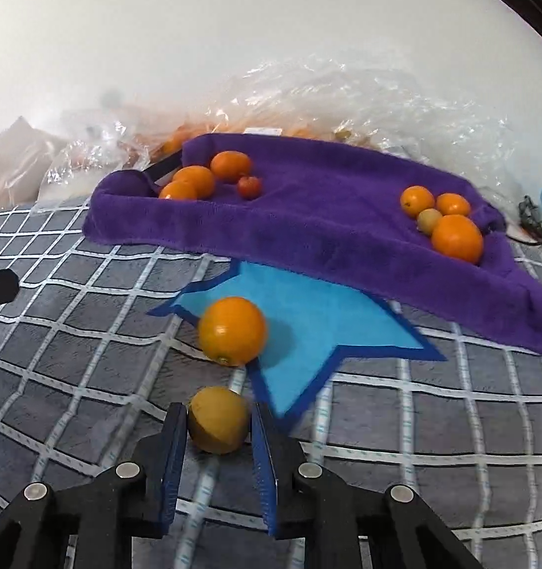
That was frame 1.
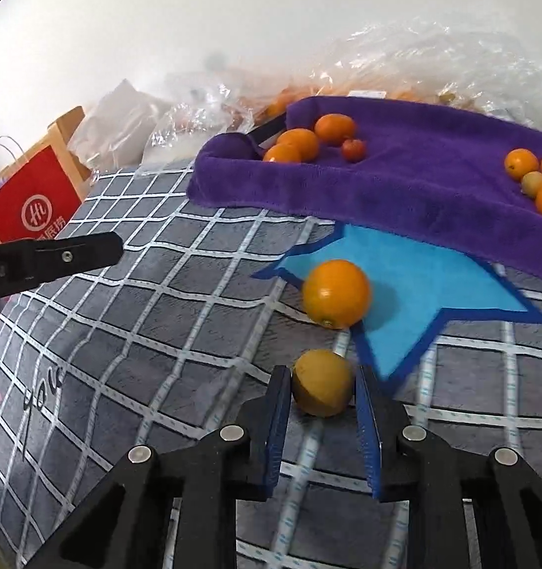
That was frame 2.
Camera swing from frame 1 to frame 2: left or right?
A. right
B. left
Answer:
B
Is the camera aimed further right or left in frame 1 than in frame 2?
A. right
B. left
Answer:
A
